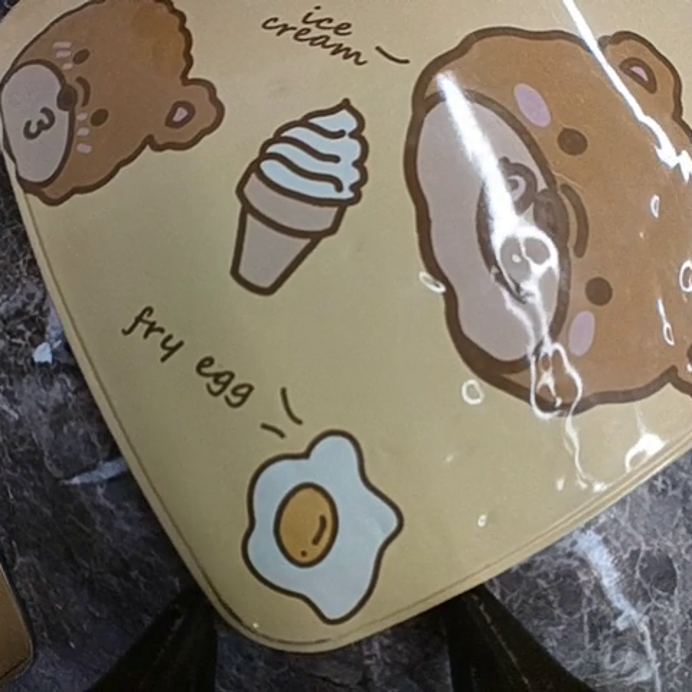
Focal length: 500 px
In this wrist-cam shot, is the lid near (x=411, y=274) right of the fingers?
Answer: yes
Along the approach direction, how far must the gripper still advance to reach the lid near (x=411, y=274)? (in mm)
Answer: 20 mm
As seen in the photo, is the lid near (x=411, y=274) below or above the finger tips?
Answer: above
